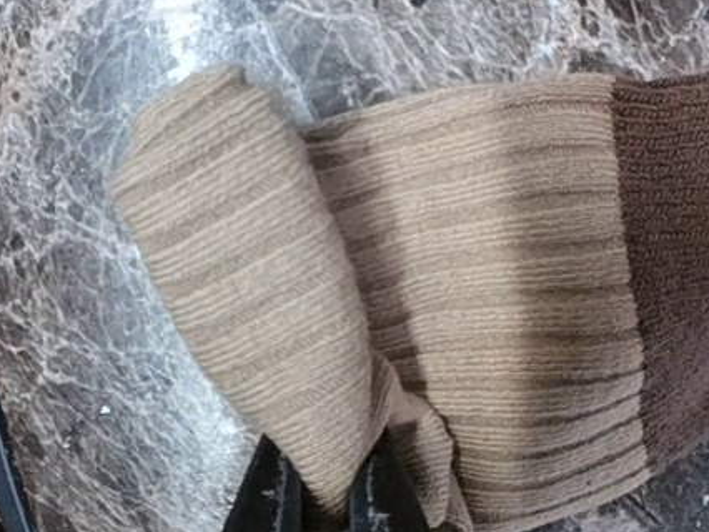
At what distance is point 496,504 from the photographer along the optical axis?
92 mm

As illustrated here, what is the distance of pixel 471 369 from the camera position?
88 mm

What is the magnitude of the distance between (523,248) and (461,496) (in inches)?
1.70

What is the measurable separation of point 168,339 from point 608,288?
7.7 cm

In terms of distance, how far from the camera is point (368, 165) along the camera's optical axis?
8.7 cm

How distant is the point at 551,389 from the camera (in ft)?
0.285

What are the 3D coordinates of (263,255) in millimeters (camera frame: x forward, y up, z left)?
(70, 1, 11)

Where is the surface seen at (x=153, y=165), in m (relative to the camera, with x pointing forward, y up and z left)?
(0.068, 0.013, 0.025)

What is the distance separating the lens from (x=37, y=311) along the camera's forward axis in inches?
4.03

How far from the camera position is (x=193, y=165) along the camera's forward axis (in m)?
0.068

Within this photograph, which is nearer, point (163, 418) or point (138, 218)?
point (138, 218)

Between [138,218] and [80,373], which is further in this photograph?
[80,373]

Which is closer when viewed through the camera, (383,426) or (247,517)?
(247,517)

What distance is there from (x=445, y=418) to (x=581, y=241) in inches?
1.40

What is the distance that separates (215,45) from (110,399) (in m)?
0.071

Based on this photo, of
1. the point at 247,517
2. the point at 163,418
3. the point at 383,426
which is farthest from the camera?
the point at 163,418

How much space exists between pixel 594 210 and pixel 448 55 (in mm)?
36

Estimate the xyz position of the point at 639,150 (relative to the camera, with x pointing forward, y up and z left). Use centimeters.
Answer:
(8.5, 1.9, -4.7)

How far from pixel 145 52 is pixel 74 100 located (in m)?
0.017

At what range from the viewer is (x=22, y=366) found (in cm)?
10.4

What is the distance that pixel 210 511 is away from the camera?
105mm

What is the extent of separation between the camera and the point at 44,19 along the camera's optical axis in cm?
9.5

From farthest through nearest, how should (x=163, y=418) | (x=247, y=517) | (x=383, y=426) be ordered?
1. (x=163, y=418)
2. (x=383, y=426)
3. (x=247, y=517)
